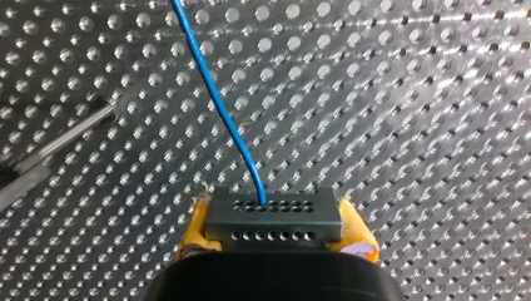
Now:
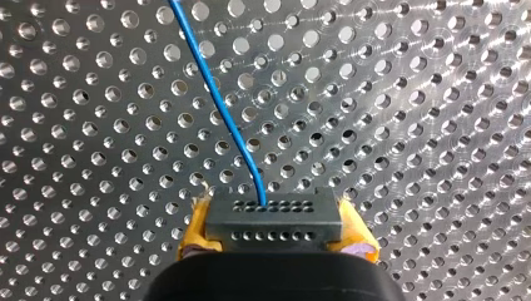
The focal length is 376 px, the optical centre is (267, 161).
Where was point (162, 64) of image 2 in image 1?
[112, 246]
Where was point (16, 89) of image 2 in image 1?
[19, 253]
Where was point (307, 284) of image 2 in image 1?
on the gripper
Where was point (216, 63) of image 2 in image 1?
[147, 247]
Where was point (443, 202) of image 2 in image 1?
out of view
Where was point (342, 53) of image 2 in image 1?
hidden
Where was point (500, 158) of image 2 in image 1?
out of view
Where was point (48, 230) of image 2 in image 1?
out of view
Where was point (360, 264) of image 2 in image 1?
on the gripper
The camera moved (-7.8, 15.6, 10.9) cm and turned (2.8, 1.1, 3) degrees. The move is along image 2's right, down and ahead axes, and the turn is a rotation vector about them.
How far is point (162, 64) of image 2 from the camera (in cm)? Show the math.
In image 1: (112, 246)
Lens distortion: small
Corrected for the turn = (112, 246) rotated by (-2.8, -1.1, -3) degrees = (107, 275)
Parallax in y = 275 - 64 = 211 px
Pixels from centre = 275 - 161 = 114 px
Depth = (focal length × move down - pixels from centre × move ahead) / parallax = (376 × 15.6 - 114 × 10.9) / 211 = (5865.6 - 1242.6) / 211 = 4623 / 211 = 21.9 cm
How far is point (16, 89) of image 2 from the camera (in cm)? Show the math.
In image 1: (19, 253)
Lens distortion: small
Corrected for the turn = (19, 253) rotated by (-2.8, -1.1, -3) degrees = (11, 288)
Parallax in y = 288 - 89 = 199 px
Pixels from centre = 288 - 161 = 127 px
Depth = (focal length × move down - pixels from centre × move ahead) / parallax = (376 × 15.6 - 127 × 10.9) / 199 = (5865.6 - 1384.3) / 199 = 4481.3 / 199 = 22.5 cm
